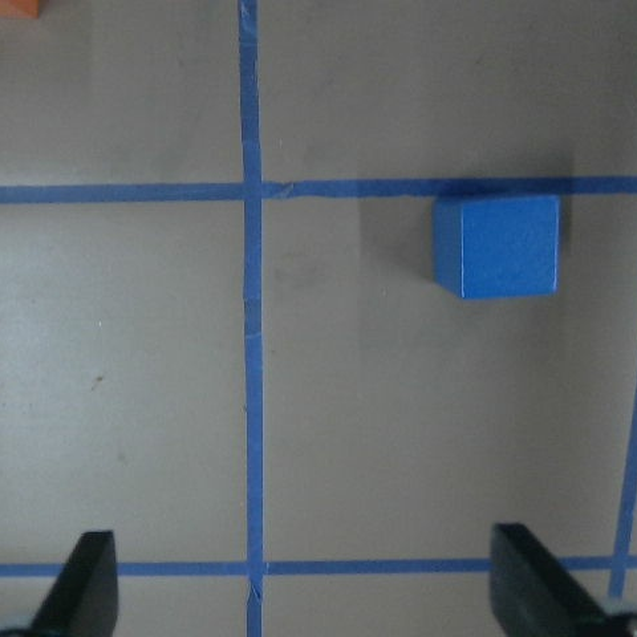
In the tool frame, the blue block near (494, 242) is offset from the fingertips by 10.8 cm to the right, 8.3 cm up and 15.4 cm forward.
